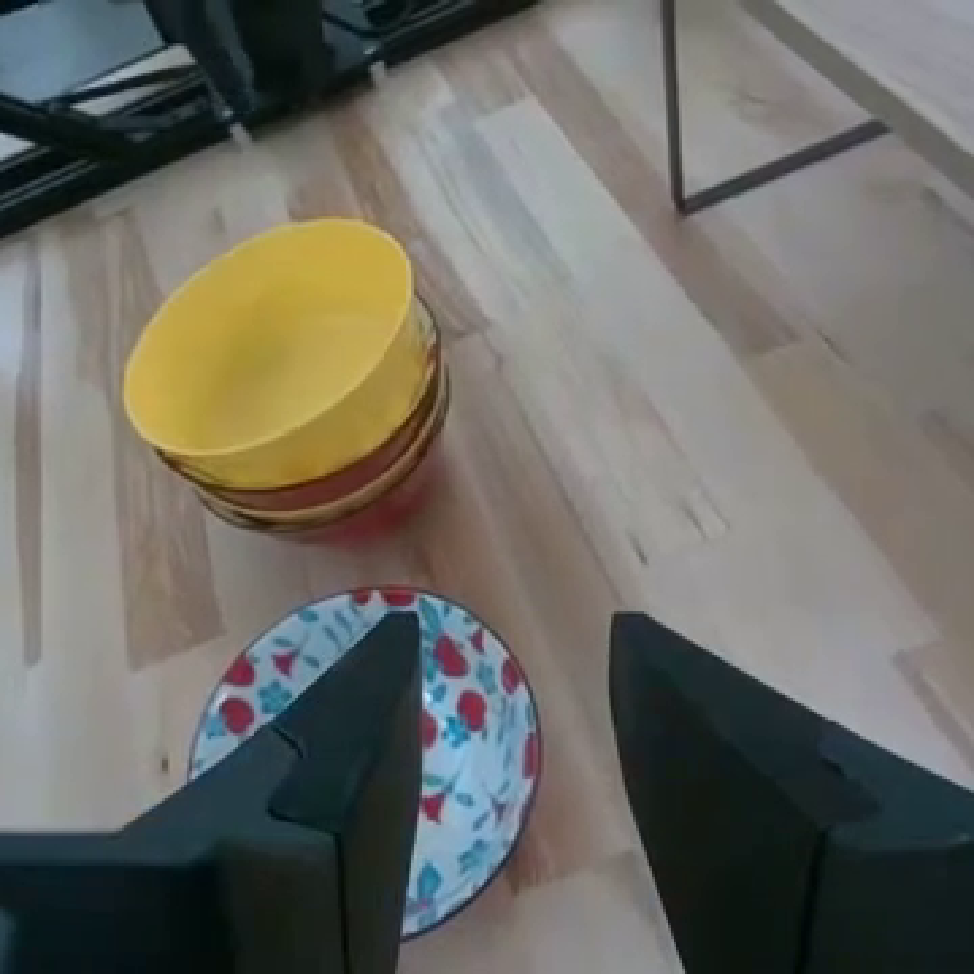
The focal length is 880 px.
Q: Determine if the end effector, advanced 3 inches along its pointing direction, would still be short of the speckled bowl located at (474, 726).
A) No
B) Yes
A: B)
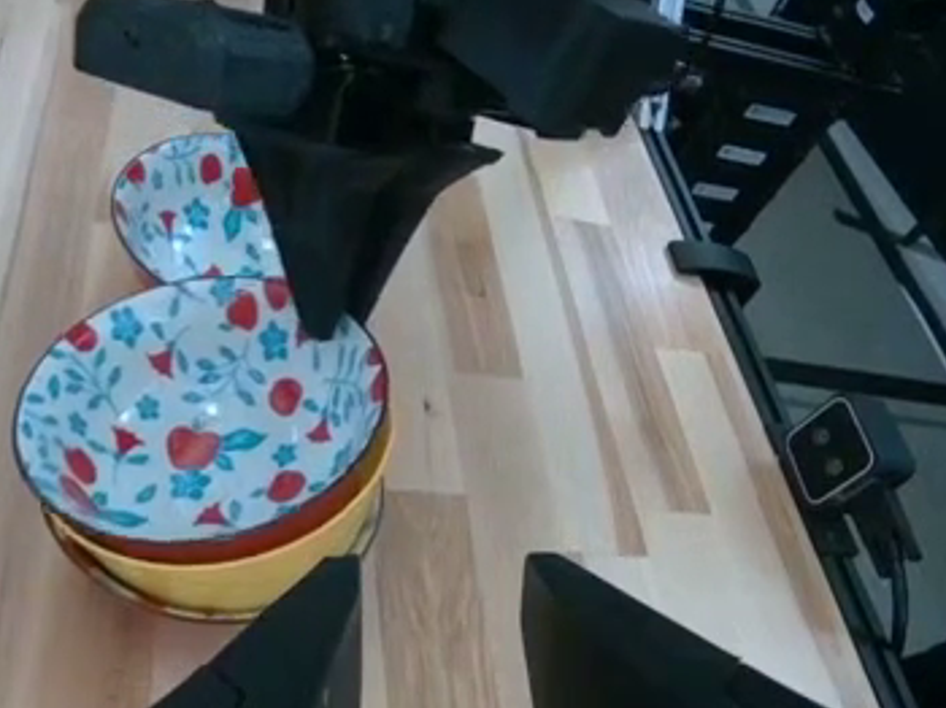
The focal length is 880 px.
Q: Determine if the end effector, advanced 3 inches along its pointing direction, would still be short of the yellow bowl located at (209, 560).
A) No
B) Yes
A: B)
